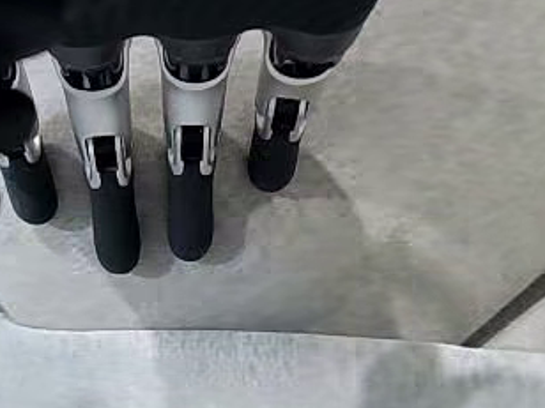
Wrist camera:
depth of point column 73, row 101 (inches) = 5.3
lens-to-point column 27, row 133 distance (inches) = 2.7
far object point column 133, row 313 vs point column 250, row 131 = point column 133, row 313
point column 537, row 209 depth (from camera) (inches) = 8.3
farther target (point column 480, row 151, point column 130, row 172) = point column 480, row 151
